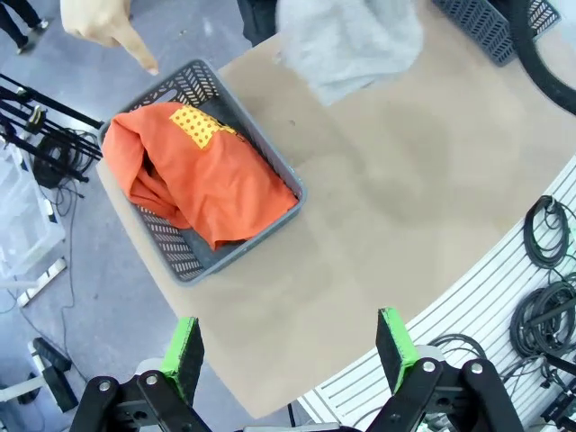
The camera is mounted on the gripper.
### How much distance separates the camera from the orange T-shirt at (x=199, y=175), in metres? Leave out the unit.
0.488

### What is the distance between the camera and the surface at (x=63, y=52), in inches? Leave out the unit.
66.8

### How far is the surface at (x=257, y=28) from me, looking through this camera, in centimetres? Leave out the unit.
85.5

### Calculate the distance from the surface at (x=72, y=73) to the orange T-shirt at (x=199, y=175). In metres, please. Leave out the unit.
1.938

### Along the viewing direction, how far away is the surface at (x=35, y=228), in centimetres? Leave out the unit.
152.3

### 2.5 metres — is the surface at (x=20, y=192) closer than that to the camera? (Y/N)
Y

